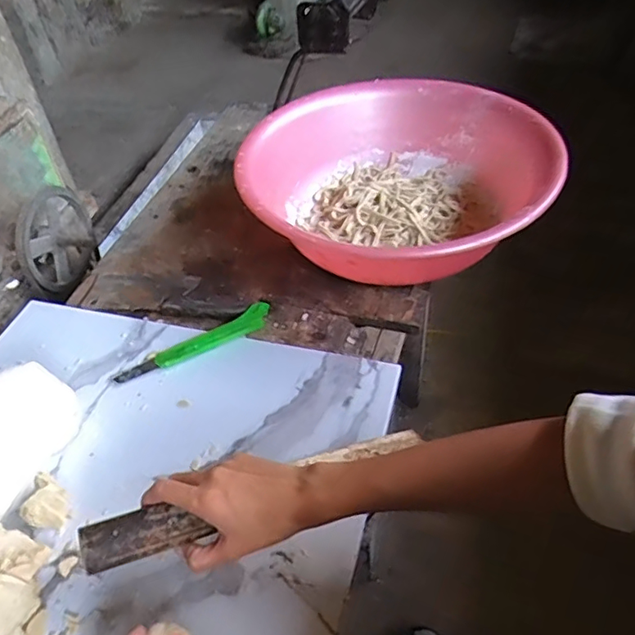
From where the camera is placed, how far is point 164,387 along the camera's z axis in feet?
1.973

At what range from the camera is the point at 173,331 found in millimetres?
663

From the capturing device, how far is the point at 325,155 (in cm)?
85.5

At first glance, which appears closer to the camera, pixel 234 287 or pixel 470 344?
pixel 234 287

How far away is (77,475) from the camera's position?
1.763 ft

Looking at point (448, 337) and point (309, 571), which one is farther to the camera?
point (448, 337)

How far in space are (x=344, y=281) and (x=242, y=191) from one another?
0.558ft

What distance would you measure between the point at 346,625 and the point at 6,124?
117.4 centimetres

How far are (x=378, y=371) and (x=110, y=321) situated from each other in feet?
1.121

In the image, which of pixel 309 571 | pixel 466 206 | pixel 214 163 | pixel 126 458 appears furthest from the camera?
pixel 214 163

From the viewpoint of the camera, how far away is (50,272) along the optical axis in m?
1.041

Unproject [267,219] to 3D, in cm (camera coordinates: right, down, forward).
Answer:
(-5.7, -11.2, 62.3)

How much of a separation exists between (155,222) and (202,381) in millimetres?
342

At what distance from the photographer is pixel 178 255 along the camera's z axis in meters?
0.781

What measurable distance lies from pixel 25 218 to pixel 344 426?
29.26 inches

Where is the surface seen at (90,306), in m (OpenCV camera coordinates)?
(-0.298, -0.015, 0.712)

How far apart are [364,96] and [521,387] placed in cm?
123.9

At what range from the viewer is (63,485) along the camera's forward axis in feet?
1.741

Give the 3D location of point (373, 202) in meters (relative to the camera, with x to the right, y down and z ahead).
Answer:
(0.080, -0.163, 0.775)

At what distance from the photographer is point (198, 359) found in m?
0.622

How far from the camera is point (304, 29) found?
732 mm

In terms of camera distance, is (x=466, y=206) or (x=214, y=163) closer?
(x=466, y=206)

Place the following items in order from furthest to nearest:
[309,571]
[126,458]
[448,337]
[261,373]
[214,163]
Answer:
[448,337] > [214,163] > [261,373] > [126,458] > [309,571]
